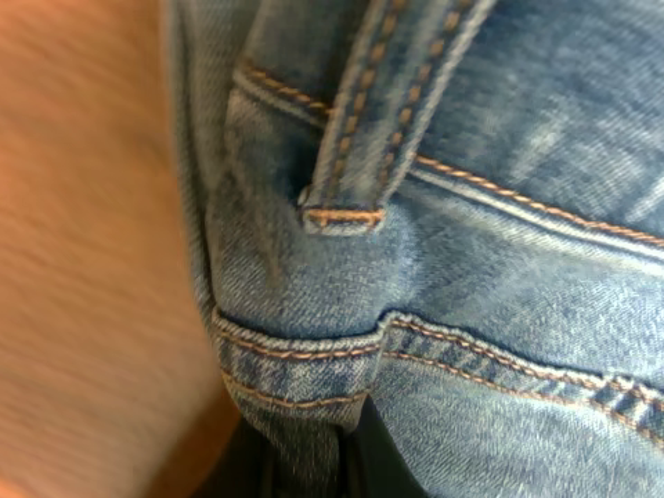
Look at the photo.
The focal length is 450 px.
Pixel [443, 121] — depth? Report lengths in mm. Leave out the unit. 130
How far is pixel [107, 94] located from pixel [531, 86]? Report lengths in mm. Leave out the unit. 124
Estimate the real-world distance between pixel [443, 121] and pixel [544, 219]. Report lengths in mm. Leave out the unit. 44
